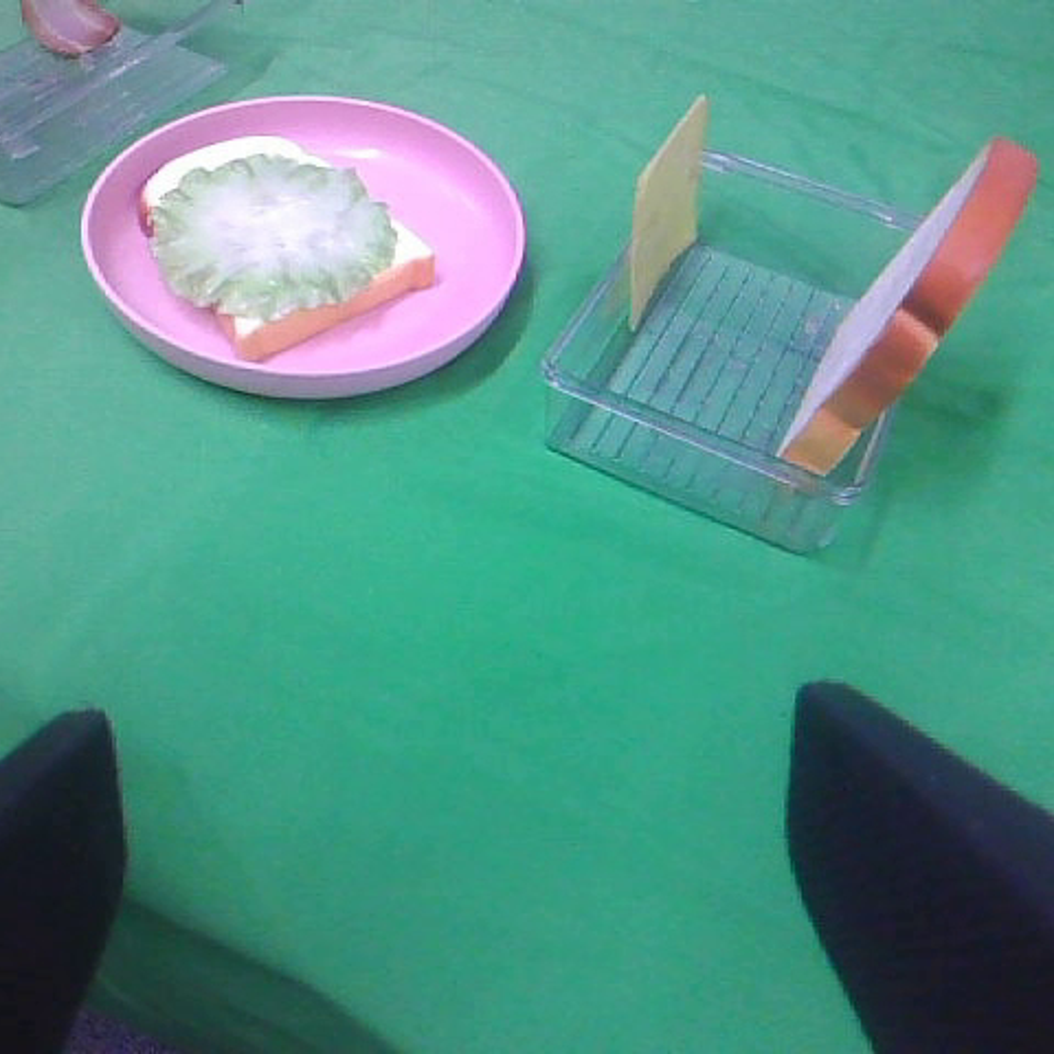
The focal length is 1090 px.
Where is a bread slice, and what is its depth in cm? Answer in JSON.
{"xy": [255, 339], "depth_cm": 48.0}
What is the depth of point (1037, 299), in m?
0.565
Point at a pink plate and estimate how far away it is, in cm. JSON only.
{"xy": [435, 181], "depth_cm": 57.4}
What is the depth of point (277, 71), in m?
0.652
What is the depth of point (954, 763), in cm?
9.6
